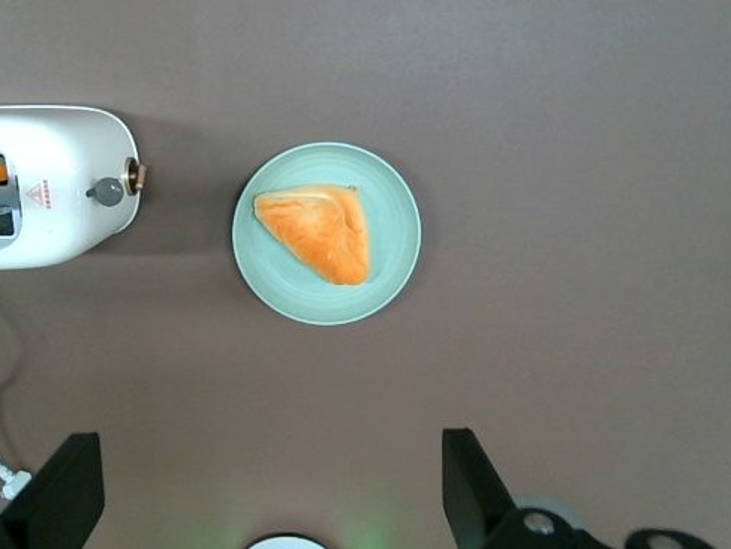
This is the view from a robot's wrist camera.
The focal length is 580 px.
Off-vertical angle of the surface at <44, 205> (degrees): 90
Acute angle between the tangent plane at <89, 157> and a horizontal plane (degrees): 86
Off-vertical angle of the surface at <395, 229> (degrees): 75
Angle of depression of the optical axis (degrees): 71
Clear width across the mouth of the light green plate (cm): 17.7
